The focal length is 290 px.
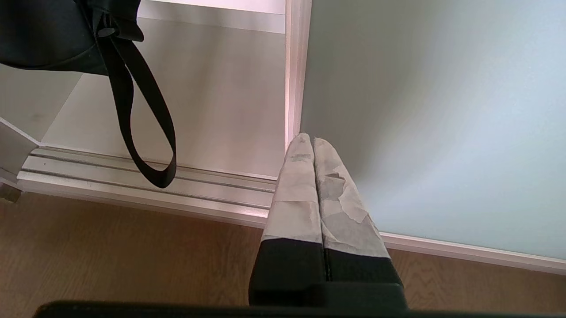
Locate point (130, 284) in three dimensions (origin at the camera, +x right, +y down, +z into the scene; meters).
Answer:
(-0.306, 0.246, 0.552)

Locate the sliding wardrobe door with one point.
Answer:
(433, 115)

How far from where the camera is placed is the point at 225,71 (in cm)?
69.9

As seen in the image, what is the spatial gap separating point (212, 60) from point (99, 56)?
1.613 feet

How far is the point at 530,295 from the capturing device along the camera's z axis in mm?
593

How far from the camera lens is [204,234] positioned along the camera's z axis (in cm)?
60.1

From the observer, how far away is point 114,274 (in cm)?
55.9

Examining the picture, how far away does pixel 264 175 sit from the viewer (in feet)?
1.945

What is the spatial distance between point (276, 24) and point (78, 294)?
0.759 meters

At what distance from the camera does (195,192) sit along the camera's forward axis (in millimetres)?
578

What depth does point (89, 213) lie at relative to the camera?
0.609m

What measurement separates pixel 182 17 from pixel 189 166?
442mm

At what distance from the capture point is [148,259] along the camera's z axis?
22.60 inches

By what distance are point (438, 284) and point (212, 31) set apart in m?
0.825

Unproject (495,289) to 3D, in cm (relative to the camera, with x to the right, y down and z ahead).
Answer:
(45.1, 27.8, 59.9)
